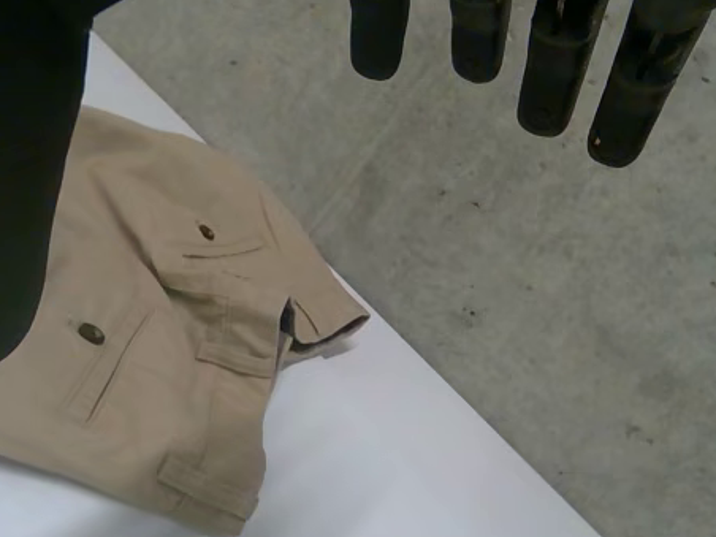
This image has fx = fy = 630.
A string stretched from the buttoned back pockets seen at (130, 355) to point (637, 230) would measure 480mm.
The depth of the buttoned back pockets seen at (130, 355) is 357mm.
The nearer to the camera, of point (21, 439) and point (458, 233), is point (21, 439).
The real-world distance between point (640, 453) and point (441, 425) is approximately 208mm.
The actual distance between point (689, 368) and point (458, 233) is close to 264mm.
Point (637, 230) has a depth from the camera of 606mm.
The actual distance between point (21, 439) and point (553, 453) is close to 535mm.
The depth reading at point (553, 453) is 657mm.
